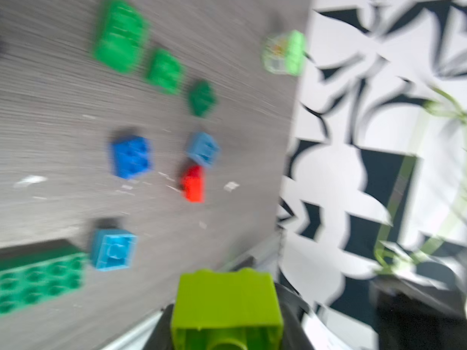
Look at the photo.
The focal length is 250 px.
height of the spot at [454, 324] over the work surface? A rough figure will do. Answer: About 12 inches.
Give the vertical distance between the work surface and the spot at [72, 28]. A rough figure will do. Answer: About 0 inches.
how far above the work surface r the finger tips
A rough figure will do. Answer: About 7 inches.
